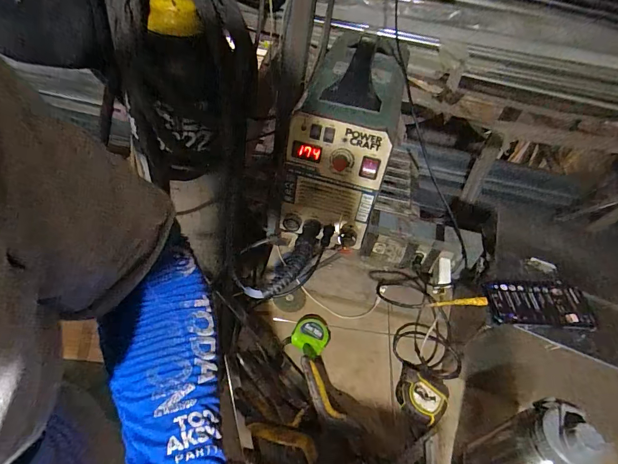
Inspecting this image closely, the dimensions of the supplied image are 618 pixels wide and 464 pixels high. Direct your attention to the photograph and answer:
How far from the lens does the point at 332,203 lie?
0.600 metres

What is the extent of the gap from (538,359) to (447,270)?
201 millimetres

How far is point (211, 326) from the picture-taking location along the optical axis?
322 mm

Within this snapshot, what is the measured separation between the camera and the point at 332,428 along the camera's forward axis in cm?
54.4

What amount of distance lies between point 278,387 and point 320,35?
730 millimetres

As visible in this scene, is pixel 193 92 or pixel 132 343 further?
pixel 193 92

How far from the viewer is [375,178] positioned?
21.51 inches

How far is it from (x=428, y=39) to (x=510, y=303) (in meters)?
0.578

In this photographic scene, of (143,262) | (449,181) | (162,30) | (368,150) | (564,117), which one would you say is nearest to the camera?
(143,262)

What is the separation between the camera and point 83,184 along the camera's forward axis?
23.0 centimetres

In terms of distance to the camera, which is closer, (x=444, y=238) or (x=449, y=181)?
(x=444, y=238)

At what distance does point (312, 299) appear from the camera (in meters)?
0.780

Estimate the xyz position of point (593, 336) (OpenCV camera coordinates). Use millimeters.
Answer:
(439, 161, 558)

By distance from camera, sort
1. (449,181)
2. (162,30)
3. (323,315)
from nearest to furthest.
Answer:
1. (162,30)
2. (323,315)
3. (449,181)

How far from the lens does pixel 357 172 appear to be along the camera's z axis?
0.548 meters

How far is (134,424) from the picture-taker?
0.270 metres

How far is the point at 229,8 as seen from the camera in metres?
0.664

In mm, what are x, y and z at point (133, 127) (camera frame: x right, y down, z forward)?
(-326, -195, 672)

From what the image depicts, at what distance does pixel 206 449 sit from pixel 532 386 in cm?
57.9

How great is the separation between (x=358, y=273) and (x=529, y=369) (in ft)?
1.240

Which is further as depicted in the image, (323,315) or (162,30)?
(323,315)

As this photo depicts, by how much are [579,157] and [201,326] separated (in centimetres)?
271.2

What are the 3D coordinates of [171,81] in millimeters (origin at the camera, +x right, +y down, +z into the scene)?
(-237, -258, 619)
